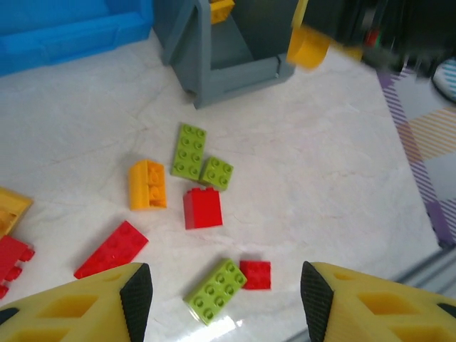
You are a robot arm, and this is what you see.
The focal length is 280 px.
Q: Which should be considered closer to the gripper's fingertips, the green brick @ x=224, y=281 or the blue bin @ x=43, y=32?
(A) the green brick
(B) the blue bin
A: (A)
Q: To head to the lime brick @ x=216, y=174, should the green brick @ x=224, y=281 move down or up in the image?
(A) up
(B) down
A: (A)
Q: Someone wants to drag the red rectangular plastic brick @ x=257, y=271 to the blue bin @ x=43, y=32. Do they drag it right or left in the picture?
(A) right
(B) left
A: (B)
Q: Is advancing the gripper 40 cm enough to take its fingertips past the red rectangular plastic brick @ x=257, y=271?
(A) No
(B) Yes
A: (B)
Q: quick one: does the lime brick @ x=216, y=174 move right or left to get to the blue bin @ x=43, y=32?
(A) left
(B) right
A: (A)
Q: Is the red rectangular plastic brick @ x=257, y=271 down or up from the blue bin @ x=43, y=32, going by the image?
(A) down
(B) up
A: (A)
